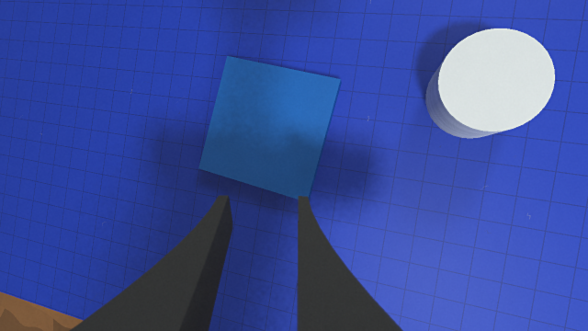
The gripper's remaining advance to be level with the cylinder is 5 cm.
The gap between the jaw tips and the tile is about 8 cm.
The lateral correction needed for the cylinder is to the right.
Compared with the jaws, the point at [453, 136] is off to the right.
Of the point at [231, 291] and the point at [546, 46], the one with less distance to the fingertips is the point at [231, 291].
